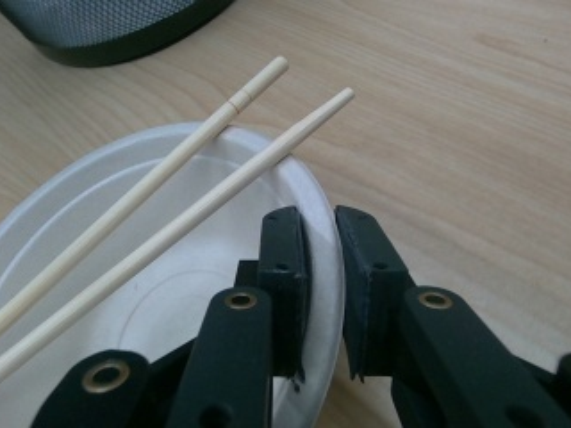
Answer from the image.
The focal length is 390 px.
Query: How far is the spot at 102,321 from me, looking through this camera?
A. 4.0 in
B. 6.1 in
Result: B
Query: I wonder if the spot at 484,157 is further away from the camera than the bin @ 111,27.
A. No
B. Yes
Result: A
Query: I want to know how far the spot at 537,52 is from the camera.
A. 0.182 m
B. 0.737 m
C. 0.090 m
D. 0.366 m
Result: A
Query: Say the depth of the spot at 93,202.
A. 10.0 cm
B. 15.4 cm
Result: B
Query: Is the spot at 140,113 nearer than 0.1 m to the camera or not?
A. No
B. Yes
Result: A
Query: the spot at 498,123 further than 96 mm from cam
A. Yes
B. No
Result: A
